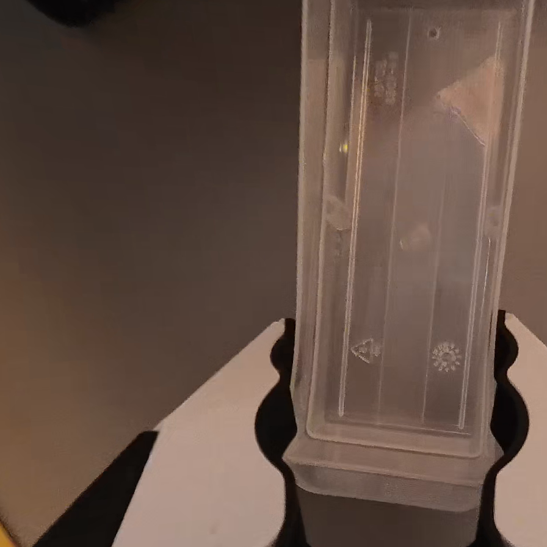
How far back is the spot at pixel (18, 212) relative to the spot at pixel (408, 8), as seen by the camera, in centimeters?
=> 6.8
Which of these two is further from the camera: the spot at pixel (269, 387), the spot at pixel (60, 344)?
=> spot at pixel (60, 344)
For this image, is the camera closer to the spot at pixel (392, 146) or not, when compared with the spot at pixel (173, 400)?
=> Yep
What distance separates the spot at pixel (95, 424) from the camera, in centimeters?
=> 21.5
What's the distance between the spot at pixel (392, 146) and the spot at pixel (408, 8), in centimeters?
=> 3.9
